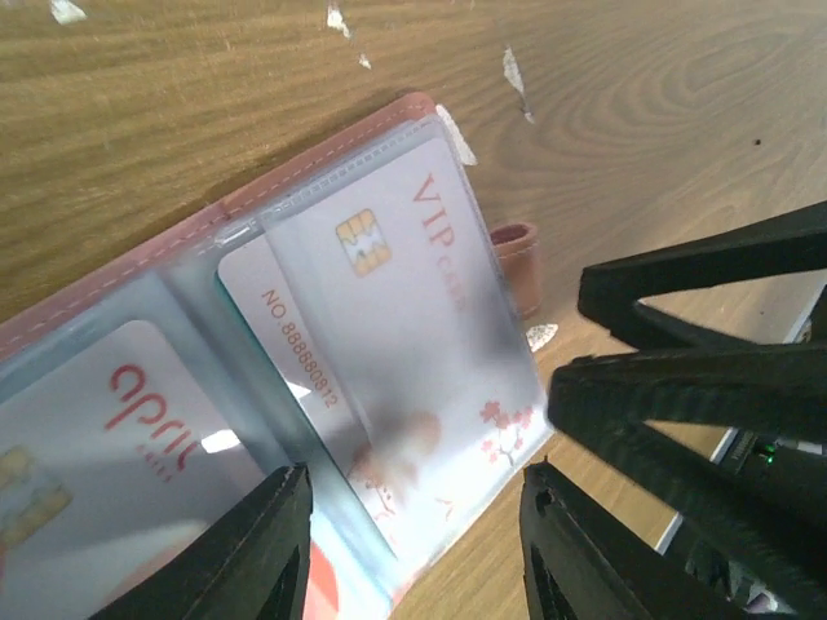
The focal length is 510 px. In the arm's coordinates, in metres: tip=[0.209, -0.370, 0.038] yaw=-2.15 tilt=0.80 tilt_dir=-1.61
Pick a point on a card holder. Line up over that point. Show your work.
Card holder: pixel (194, 368)
Going straight down, the gripper lands at: (363, 472)
Gap right in the image: about -0.034 m
Gap up in the image: about 0.027 m
Image right, in the arm's axes = (cos(yaw), sin(yaw)) = (cos(-2.15), sin(-2.15)) = (-0.547, -0.837)
Image up, in the arm's axes = (-sin(yaw), cos(yaw)) = (0.837, -0.547)
Move = gap right * image right + gap up * image up = -0.034 * (-0.547, -0.837) + 0.027 * (0.837, -0.547) = (0.041, 0.014) m
New position = tip + move = (0.209, -0.370) + (0.041, 0.014) = (0.250, -0.356) m
Distance to move = sqrt(0.041^2 + 0.014^2) = 0.043 m
Lined up before moving (within 0.02 m)? 0.043 >= 0.02, so no
